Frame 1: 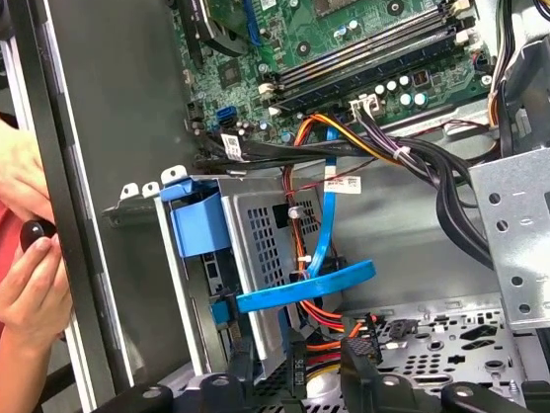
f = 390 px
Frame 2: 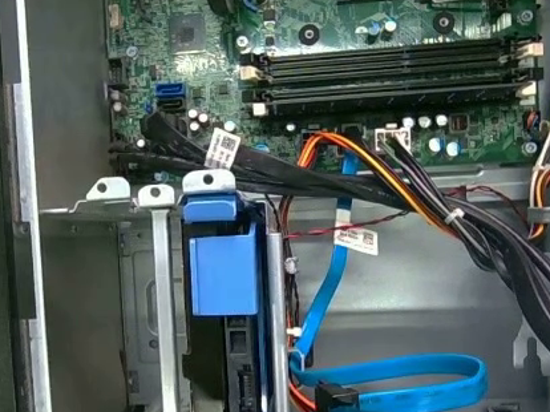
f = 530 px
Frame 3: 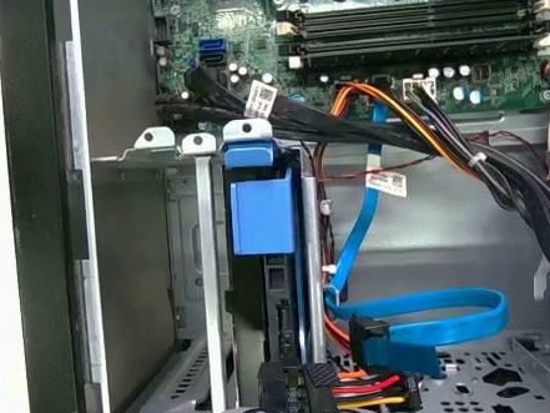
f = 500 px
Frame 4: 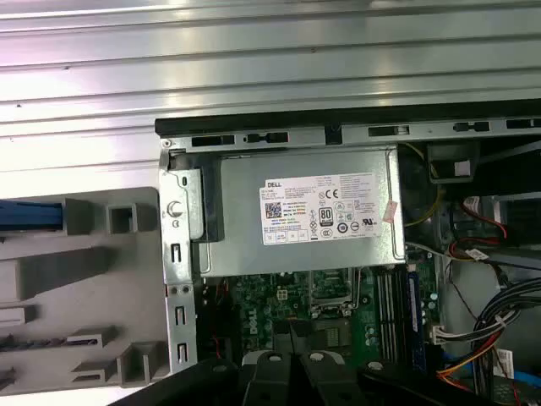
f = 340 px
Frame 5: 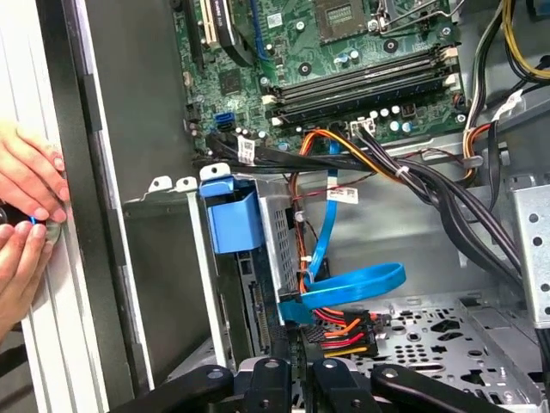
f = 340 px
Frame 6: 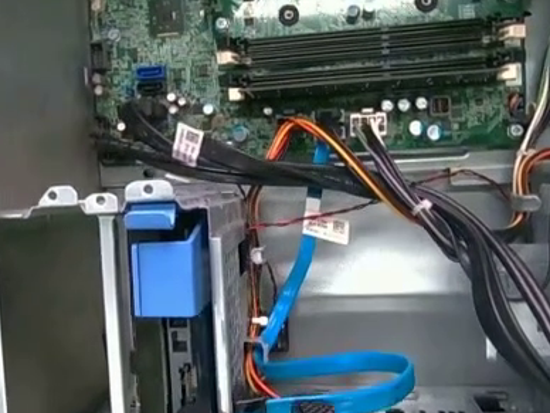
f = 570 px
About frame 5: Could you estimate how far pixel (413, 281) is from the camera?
Maybe 31.2 centimetres.
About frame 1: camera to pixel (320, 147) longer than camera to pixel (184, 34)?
no
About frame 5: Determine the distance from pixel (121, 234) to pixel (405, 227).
Best guess: 23.9 centimetres.
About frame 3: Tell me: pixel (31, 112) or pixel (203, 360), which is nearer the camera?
pixel (31, 112)
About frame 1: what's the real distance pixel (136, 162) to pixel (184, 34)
Looks like 14.9 centimetres.
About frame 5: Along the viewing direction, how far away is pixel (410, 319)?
Roughly 28.7 centimetres from the viewpoint.
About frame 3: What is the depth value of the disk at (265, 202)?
Estimated at 17.6 centimetres.
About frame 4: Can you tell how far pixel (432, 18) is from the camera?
About 39.4 centimetres from the camera.
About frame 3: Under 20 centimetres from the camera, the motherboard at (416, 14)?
no
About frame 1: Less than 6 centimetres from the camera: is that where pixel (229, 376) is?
no
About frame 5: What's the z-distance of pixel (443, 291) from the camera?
Approximately 30.5 centimetres.
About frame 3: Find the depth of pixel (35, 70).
It's roughly 16.4 centimetres from the lens.
